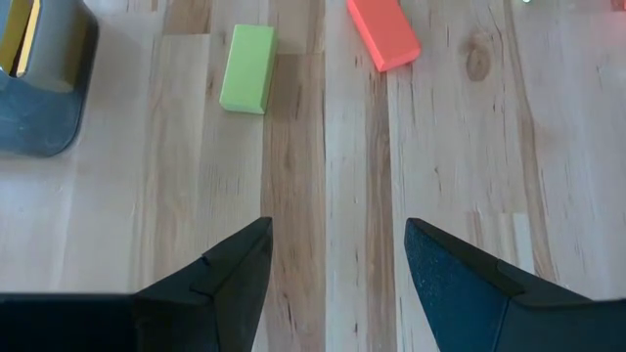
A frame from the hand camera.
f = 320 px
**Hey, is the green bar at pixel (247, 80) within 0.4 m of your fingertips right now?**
yes

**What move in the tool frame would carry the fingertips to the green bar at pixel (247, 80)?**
left 0.056 m, up 0.045 m and forward 0.129 m

